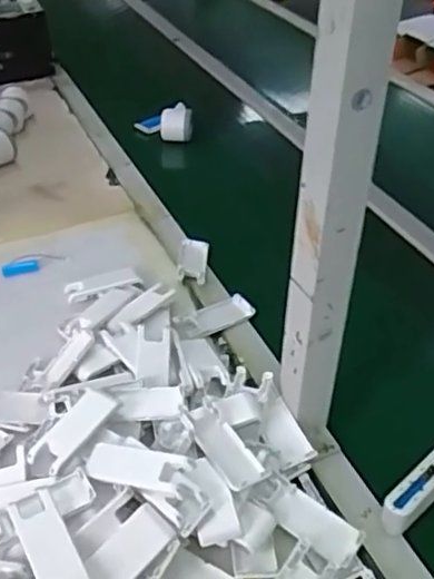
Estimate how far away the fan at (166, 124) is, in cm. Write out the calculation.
Opposite edges: (133, 125), (192, 125)
Physical size ~ 11.1 cm
Size in pixels = 192 - 133 = 59 px
Focal length ~ 650 px
Depth = focal length * physical size / size in pixels = 650 * 11.1 / 59 = 122.3 cm
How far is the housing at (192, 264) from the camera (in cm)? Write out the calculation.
Opposite edges: (196, 239), (196, 283)
Physical size ~ 6.1 cm
Size in pixels = 283 - 239 = 44 px
Depth = focal length * physical size / size in pixels = 650 * 6.1 / 44 = 90.1 cm
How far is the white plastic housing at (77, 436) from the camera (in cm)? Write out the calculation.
Opposite edges: (104, 391), (34, 465)
Physical size ~ 10.1 cm
Size in pixels = sqrt((104 - 34)**2 + (465 - 391)**2) = 102 px
Depth = focal length * physical size / size in pixels = 650 * 10.1 / 102 = 64.4 cm
